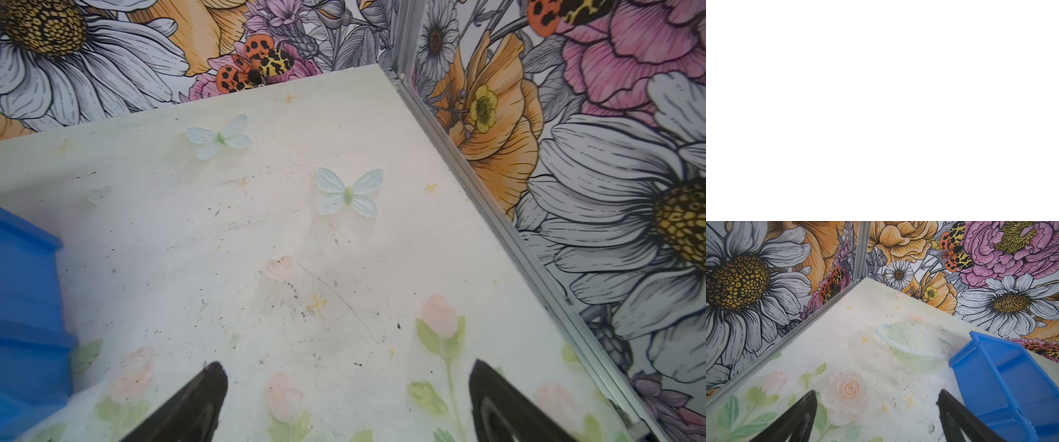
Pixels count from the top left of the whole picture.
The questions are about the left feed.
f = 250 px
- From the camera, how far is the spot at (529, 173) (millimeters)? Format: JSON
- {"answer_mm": 348}
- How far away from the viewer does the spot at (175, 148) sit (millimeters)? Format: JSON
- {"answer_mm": 396}
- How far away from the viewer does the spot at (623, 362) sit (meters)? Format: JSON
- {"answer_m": 0.297}
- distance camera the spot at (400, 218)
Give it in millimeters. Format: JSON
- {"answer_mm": 340}
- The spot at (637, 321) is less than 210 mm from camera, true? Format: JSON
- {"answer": false}
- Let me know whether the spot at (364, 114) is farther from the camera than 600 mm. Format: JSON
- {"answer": false}
